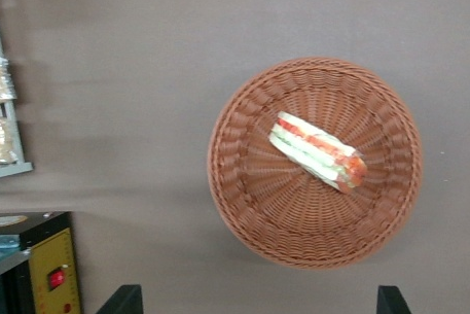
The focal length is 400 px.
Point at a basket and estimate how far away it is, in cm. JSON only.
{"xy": [250, 214], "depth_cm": 58.7}
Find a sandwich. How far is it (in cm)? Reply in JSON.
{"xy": [318, 151], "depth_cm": 49.4}
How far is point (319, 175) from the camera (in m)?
0.493
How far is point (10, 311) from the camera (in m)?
0.504
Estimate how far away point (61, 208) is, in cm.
62.4
